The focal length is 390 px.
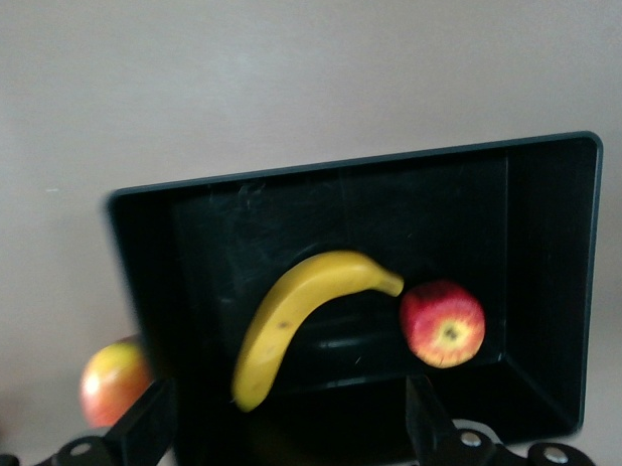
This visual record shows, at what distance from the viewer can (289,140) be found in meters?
0.33

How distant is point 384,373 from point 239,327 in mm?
156

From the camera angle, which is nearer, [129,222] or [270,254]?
[129,222]

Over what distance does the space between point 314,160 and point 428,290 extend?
0.491ft

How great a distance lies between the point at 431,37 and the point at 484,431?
334 mm

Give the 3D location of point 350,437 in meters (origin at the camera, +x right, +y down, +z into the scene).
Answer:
(0.034, 0.176, 0.331)

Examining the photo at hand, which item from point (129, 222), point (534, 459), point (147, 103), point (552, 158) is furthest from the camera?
point (147, 103)

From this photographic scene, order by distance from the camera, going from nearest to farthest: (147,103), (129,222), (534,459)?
1. (534,459)
2. (129,222)
3. (147,103)

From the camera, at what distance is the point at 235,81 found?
31.9 centimetres

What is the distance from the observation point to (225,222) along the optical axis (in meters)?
0.35

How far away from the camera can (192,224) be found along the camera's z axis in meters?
0.34

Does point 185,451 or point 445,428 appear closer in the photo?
point 445,428

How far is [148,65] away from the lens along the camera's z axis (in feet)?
1.03

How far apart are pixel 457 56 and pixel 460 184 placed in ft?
0.35

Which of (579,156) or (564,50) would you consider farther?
(564,50)

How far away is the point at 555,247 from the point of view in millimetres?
304

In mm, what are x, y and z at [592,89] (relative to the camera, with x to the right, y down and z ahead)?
(247, -126, 336)

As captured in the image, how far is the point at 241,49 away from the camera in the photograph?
12.36 inches

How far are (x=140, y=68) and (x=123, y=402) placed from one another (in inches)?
10.88

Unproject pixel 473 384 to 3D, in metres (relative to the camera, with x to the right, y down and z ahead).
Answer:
(0.160, 0.149, 0.376)

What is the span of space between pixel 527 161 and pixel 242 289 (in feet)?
0.90

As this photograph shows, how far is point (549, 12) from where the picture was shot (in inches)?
12.58

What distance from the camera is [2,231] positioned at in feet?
1.11
